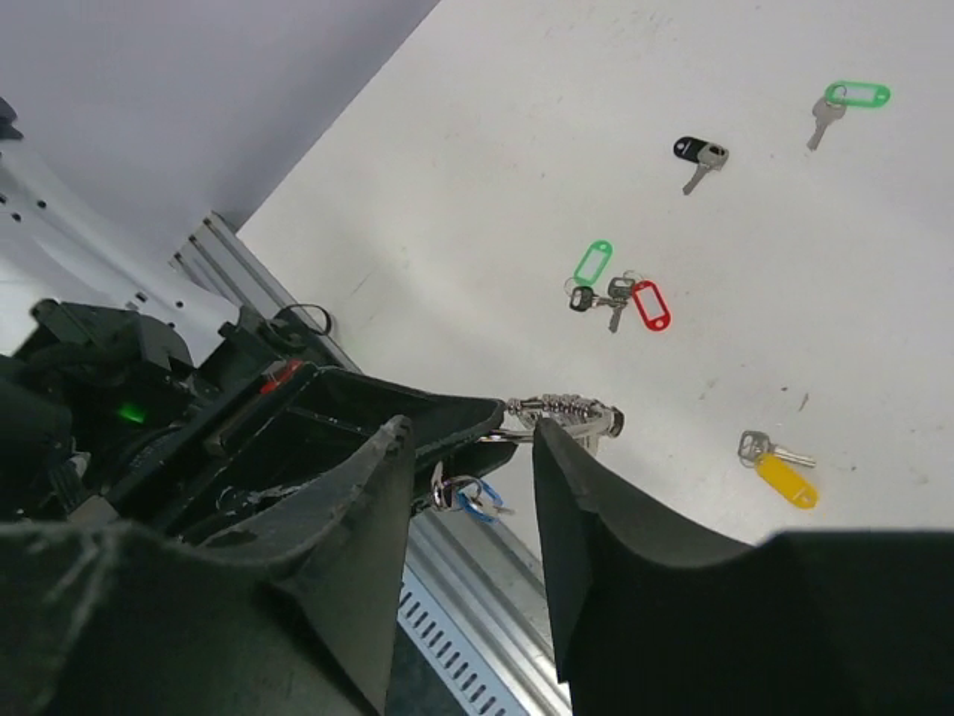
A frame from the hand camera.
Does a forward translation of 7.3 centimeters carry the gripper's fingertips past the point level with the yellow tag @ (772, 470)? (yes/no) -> No.
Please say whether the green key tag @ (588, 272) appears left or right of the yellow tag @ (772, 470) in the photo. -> Left.
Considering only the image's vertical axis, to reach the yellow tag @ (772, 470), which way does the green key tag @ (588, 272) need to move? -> Down.
